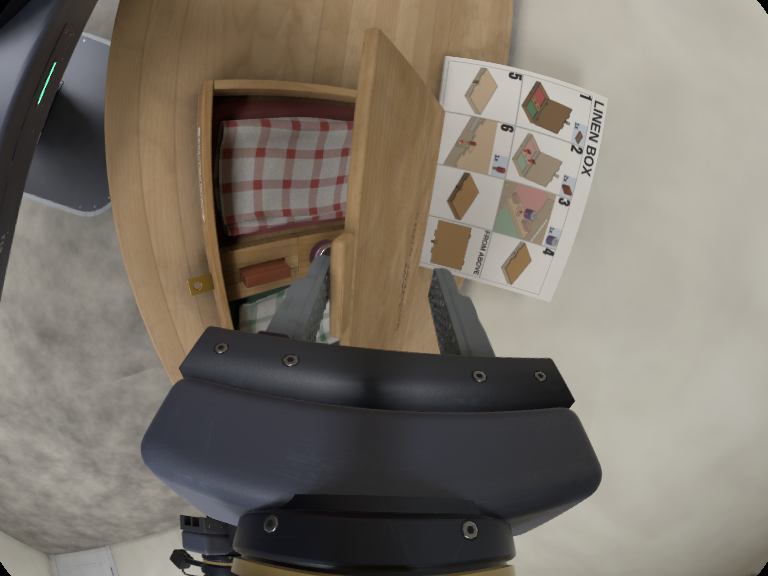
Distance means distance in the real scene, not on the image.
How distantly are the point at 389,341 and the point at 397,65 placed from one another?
30.4 centimetres

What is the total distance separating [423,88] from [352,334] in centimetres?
20.5

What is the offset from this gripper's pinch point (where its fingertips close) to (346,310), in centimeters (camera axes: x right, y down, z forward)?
(-2.0, 1.9, -0.7)

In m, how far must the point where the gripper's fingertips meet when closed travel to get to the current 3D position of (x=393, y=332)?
0.223

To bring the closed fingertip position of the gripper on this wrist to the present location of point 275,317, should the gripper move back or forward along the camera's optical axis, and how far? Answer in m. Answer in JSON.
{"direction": "back", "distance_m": 0.061}

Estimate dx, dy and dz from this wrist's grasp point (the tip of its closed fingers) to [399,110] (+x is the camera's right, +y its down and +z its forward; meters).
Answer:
(0.011, -0.104, -0.011)

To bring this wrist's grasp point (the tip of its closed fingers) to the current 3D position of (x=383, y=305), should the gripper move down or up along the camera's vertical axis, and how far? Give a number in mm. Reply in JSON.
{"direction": "down", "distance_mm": 23}

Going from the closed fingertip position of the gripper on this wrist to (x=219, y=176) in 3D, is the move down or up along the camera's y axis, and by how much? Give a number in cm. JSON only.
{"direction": "up", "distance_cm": 11.8}

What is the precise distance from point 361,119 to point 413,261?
0.287m

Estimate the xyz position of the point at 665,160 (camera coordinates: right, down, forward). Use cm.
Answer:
(55.6, -25.2, 32.1)

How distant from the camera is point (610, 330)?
507mm

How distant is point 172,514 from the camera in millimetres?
1405

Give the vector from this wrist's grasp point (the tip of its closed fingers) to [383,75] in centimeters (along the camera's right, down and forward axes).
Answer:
(0.1, -9.8, -5.1)

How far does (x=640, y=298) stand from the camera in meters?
0.438

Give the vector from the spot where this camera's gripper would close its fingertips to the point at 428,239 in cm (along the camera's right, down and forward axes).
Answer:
(8.9, -8.9, 38.8)

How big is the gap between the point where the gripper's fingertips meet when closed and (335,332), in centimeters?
4.2

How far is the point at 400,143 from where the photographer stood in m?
0.176

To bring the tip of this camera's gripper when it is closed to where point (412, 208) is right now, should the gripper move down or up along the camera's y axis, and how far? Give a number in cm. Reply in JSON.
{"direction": "up", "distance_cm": 7.5}

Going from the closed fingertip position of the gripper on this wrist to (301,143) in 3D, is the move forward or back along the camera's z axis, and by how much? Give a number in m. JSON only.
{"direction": "forward", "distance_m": 0.148}

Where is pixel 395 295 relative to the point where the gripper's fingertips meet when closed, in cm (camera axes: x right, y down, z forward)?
(1.4, 1.5, 14.9)
